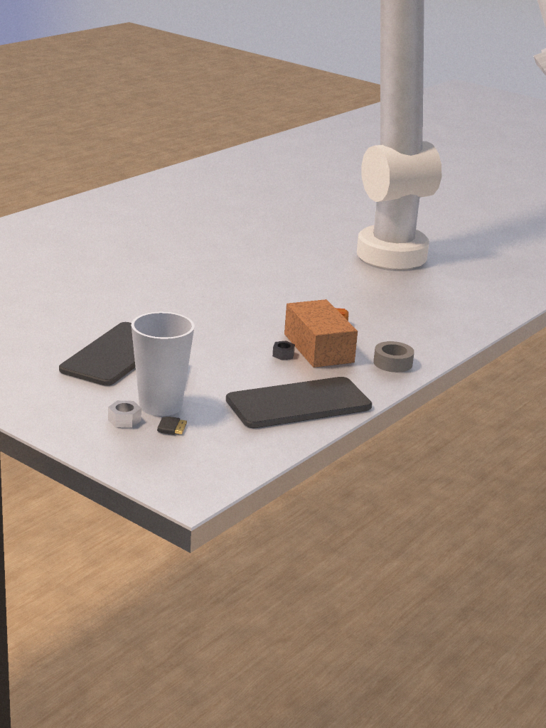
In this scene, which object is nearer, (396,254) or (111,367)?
(111,367)

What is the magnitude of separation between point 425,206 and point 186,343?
849mm

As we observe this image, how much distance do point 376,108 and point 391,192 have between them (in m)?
0.902

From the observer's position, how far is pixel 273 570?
9.106 ft

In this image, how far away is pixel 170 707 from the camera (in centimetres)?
237.2

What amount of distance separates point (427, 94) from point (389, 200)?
1.034m

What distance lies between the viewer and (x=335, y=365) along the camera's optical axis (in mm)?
1596

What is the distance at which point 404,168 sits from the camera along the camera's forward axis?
5.997 ft

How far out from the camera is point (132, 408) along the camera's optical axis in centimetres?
143.7

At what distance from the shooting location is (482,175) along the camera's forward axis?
232.0cm

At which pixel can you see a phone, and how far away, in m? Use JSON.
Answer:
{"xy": [297, 402], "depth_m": 1.485}

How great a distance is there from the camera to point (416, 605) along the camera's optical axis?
8.847ft

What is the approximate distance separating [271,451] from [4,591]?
0.425 m

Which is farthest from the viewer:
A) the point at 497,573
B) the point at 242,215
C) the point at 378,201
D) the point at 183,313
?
the point at 497,573

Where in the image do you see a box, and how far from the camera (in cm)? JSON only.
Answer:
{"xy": [320, 333], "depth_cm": 157.0}

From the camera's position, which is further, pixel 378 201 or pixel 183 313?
pixel 378 201

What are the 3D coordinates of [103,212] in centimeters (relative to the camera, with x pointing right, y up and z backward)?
(-26.9, 24.1, -203.0)

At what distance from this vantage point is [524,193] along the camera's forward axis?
224.7 centimetres

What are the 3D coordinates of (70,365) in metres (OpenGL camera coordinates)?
(-0.243, -0.001, -1.533)
